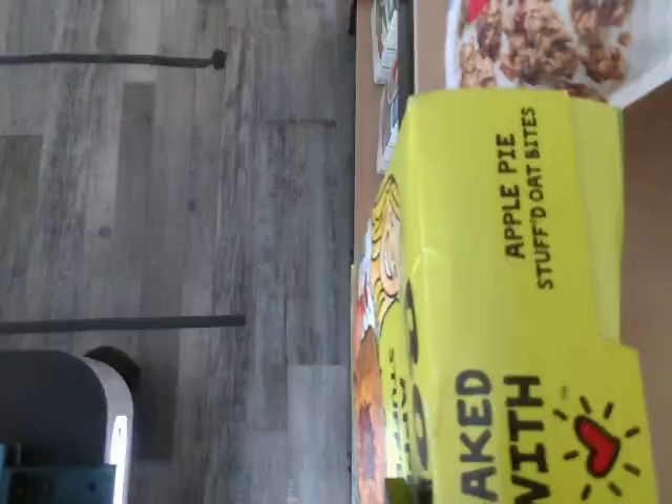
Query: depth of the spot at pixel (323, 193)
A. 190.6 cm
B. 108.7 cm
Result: B
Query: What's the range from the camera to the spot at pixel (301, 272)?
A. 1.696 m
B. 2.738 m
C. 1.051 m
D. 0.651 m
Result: C
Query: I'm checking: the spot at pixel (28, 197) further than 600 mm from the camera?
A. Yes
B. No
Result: A
